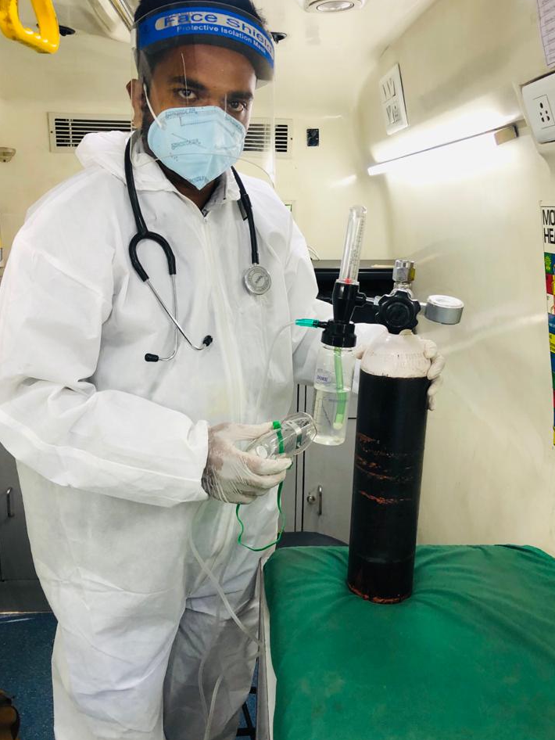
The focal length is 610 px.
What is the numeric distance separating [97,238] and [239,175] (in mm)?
477

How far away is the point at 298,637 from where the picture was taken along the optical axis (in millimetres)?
1074

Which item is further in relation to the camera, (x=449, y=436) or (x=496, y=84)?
(x=449, y=436)

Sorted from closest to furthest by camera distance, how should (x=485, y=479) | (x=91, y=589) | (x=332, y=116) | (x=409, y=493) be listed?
(x=409, y=493) < (x=91, y=589) < (x=485, y=479) < (x=332, y=116)

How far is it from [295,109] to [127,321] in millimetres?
1968

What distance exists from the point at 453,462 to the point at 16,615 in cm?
204

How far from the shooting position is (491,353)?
70.3 inches

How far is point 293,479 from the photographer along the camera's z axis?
2.75 meters

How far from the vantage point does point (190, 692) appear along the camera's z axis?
1.60 meters

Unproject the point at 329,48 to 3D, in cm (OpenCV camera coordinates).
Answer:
(19, -117, 224)

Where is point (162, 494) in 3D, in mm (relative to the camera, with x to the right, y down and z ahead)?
(-226, 244, 1196)

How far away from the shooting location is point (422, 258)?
2.47 metres

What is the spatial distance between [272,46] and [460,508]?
4.97ft

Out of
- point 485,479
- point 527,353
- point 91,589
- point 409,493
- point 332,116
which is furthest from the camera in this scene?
point 332,116

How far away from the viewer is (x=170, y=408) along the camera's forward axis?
1.32 meters

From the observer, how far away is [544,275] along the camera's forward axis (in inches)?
56.4

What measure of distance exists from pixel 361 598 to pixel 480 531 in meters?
0.84

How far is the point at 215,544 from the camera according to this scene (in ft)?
4.75

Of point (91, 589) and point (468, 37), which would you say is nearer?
point (91, 589)

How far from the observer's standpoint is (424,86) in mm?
2031

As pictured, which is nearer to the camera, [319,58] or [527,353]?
[527,353]

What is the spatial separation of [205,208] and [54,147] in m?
1.71

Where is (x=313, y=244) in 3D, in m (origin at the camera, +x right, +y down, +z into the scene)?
(0.17, -0.61, 3.00)
